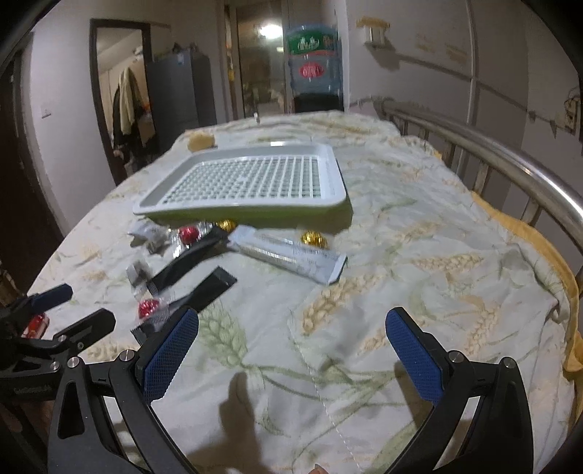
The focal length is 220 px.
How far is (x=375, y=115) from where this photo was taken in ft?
2.723

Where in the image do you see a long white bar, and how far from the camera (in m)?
(287,253), 0.227 m

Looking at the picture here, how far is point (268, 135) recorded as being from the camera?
24.70 inches

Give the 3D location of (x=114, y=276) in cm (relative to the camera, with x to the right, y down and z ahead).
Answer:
(-21.8, 4.1, 21.4)

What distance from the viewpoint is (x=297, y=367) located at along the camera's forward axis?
133mm

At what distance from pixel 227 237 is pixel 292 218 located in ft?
0.277

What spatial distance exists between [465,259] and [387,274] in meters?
0.100

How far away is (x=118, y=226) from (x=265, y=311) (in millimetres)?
313

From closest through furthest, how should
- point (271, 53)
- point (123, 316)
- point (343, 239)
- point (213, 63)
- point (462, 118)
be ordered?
point (123, 316) → point (343, 239) → point (462, 118) → point (213, 63) → point (271, 53)

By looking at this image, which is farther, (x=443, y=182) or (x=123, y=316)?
(x=443, y=182)

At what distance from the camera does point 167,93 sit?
5.147ft

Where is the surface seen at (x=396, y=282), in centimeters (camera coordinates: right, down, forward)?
(10.0, 3.6, 19.0)

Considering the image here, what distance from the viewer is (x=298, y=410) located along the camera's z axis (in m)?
0.111

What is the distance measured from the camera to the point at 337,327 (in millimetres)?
160

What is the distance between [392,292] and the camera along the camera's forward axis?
182 millimetres

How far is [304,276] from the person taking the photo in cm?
21.0

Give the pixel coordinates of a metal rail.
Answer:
(511, 171)

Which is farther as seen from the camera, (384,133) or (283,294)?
(384,133)

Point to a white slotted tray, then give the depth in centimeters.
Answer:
(248,178), 37.2 centimeters

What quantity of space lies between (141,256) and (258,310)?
0.180 m
